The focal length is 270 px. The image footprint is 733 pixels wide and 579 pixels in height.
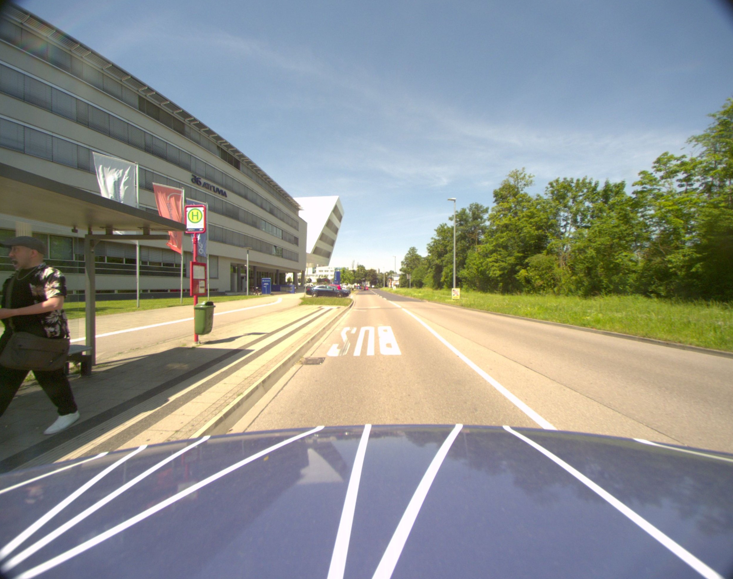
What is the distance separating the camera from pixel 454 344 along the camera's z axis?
745 cm

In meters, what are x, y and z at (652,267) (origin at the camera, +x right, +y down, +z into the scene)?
(20.38, -1.57, 19.01)

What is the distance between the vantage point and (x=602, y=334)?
28.3 ft

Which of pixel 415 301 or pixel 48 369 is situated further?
pixel 415 301

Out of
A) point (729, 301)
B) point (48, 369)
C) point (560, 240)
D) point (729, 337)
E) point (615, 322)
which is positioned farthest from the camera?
point (560, 240)

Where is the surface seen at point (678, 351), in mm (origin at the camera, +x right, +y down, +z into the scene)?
(7865, 1568, 6704)

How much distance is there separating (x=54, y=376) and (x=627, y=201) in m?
30.4

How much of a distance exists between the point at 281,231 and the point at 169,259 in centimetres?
2299

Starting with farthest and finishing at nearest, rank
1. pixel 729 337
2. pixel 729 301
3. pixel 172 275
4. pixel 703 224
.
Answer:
pixel 172 275, pixel 729 301, pixel 703 224, pixel 729 337

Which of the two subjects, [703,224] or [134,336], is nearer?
[134,336]

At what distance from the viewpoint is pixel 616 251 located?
2051 cm

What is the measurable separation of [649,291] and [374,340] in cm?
2132

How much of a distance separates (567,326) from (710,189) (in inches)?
630

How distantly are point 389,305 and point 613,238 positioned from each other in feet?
57.6

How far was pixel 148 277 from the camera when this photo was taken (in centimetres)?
2418

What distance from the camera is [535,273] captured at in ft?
94.8

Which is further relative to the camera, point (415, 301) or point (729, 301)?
point (415, 301)

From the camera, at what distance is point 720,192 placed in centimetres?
1568

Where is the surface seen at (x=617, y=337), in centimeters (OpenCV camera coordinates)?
(773, 149, 821)

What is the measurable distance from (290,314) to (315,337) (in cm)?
561

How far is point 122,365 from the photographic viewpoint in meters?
4.97

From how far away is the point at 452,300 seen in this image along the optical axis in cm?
2248

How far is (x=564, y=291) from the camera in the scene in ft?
91.2
